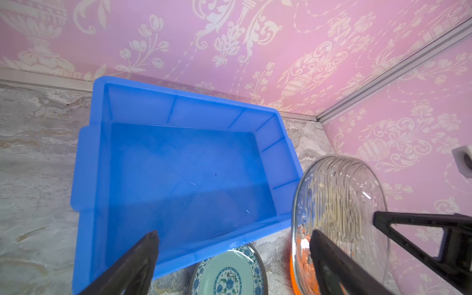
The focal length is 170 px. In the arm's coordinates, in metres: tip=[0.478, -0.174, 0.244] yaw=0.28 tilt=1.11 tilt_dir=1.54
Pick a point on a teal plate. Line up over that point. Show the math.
Teal plate: pixel (230, 273)
Where the gripper would land: (160, 248)
Offset right in the image ≈ 0.127 m
Offset up in the image ≈ -0.036 m
Image right, in the arm's axes = (cos(yaw), sin(yaw)) = (cos(0.28), sin(0.28)) = (0.961, 0.276)
Image up, in the arm's axes = (-sin(yaw), cos(yaw)) = (-0.276, 0.961)
Move = offset right · image right + offset up · image up = 0.127 · (0.961, 0.276) + (-0.036) · (-0.276, 0.961) = (0.132, 0.000) m
Target = tip + move = (0.478, -0.174) + (0.132, 0.000) = (0.610, -0.174) m
Distance to move = √(0.132² + 0.000²) = 0.132 m
Lined up already (within 0.02 m)? 0.132 ≥ 0.02, so no
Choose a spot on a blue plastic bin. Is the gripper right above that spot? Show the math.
Blue plastic bin: pixel (187, 164)
Where the gripper would land: (160, 248)
Offset right in the image ≈ 0.022 m
Offset up in the image ≈ 0.137 m
Image right, in the arm's axes = (cos(yaw), sin(yaw)) = (cos(0.28), sin(0.28)) = (0.961, 0.276)
Image up, in the arm's axes = (-sin(yaw), cos(yaw)) = (-0.276, 0.961)
Move = offset right · image right + offset up · image up = 0.022 · (0.961, 0.276) + 0.137 · (-0.276, 0.961) = (-0.017, 0.138) m
Target = tip + move = (0.478, -0.174) + (-0.017, 0.138) = (0.461, -0.036) m
Distance to move = √((-0.017)² + 0.138²) = 0.139 m
Lined up (within 0.02 m)? 0.139 ≥ 0.02, so no
